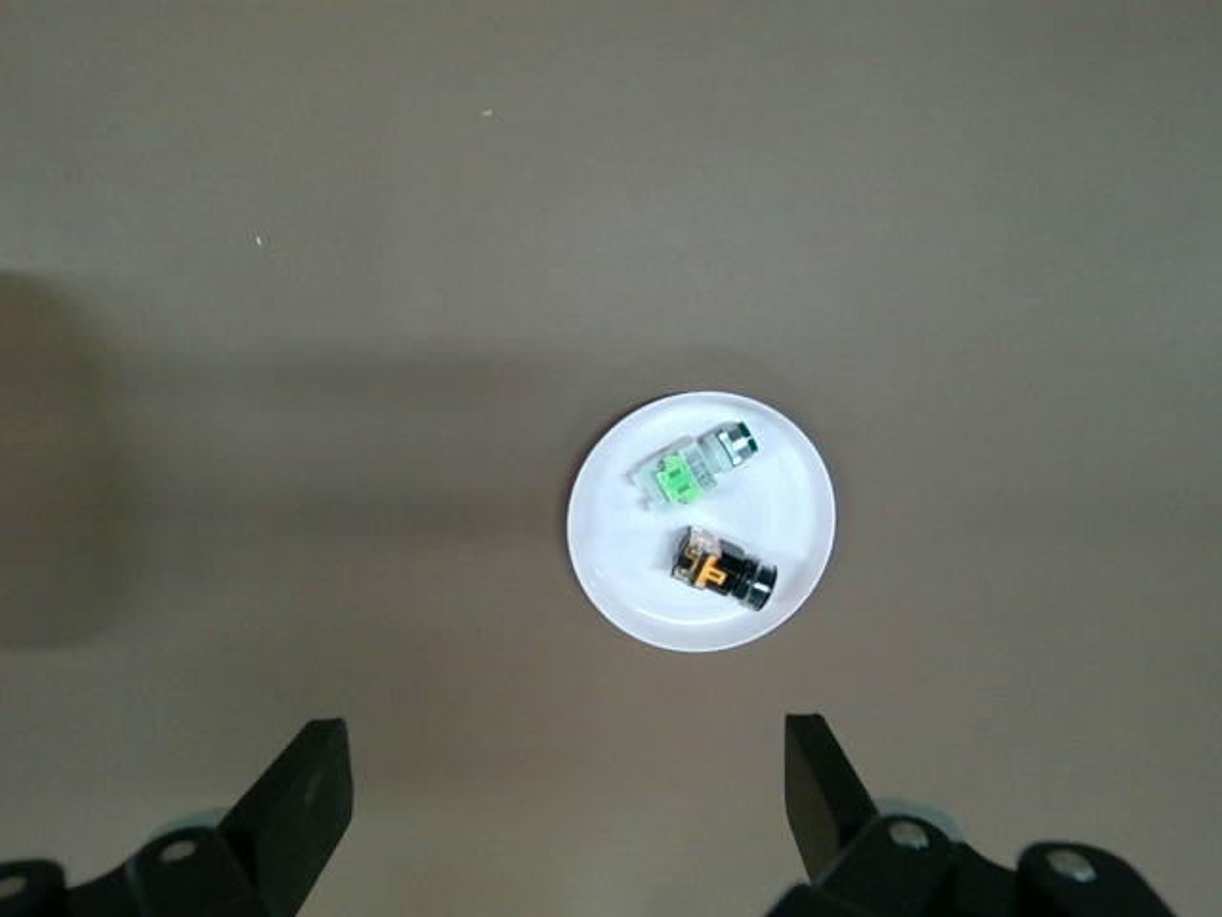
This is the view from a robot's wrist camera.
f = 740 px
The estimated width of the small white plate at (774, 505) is 18.3 centimetres.
